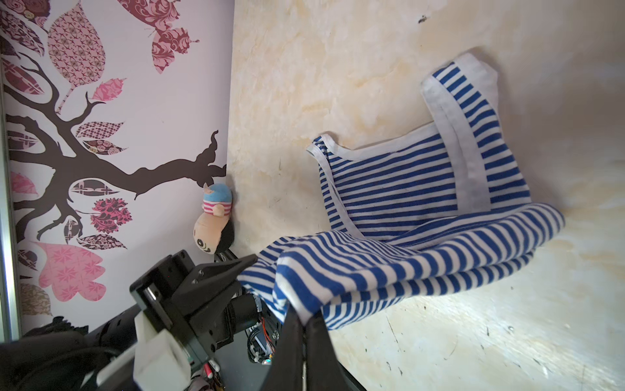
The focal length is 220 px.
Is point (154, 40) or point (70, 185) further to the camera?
point (154, 40)

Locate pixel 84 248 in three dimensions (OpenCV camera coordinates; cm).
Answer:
(-53.8, 14.4, 53.5)

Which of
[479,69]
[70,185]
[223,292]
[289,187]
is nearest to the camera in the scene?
[479,69]

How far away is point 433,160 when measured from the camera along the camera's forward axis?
21.6 cm

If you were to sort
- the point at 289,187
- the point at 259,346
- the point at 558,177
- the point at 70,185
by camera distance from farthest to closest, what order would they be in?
the point at 70,185
the point at 259,346
the point at 289,187
the point at 558,177

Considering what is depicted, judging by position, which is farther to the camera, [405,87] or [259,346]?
[259,346]

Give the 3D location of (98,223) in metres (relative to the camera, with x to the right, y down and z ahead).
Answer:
(-0.512, 0.087, 0.545)

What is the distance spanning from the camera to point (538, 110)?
163 millimetres

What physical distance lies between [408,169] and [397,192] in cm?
2.6

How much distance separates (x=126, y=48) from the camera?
1.754 ft

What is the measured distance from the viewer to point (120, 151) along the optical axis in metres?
0.554

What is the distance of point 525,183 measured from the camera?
166mm

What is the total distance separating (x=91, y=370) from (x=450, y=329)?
0.338m

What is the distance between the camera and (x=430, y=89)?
8.46 inches

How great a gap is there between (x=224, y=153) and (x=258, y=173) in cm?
27.7

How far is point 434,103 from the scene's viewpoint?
21.3 cm

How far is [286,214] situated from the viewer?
415 millimetres

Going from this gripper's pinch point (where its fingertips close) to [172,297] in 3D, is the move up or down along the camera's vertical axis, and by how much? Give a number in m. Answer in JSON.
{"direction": "down", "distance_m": 0.050}

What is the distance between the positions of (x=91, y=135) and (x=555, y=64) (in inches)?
30.44

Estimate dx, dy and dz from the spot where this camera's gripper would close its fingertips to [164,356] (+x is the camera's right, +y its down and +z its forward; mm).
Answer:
(-91, 56, 51)

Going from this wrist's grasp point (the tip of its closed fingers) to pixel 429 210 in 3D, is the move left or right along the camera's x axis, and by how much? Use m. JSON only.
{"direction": "right", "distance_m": 0.127}

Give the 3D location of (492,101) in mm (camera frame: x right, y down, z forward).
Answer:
(155, -65, 179)

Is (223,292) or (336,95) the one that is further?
(336,95)

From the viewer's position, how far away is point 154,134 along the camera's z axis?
594 millimetres

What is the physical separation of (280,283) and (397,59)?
0.259 meters

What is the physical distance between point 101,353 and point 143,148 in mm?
507

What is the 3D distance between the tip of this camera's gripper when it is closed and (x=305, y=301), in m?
0.013
